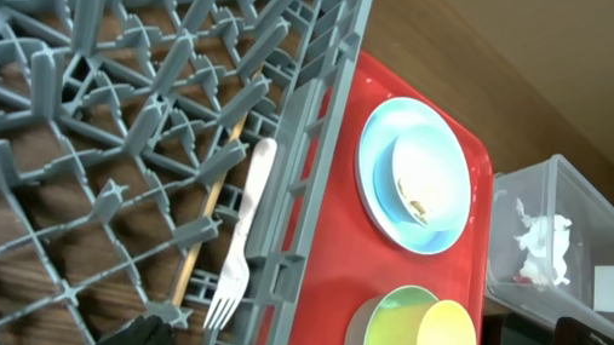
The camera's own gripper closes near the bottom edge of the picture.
1. To grab the white fork @ [234, 275], do I steer left or right?
left
2. tcp to the yellow-green cup @ [419, 344] along the approach axis, how far
In cm, please. Round it. Leave out the unit.
16
3. How much approach distance remains between the fingertips and the white fork @ [234, 275]? In cm, please. Round it. Leave out the unit.
16
4. Does the yellow-green cup @ [419, 344] lie on the left-hand or right-hand side of the gripper?
right
5. Tell me the along-axis distance from the gripper's tips to the red tray @ [360, 265]. In cm, please. Round it. Leave out the unit.
26
6. How much do I need to move up or down, in my own frame, to center the gripper on the yellow-green cup @ [419, 344]? In cm, please. Round it.
down by 17
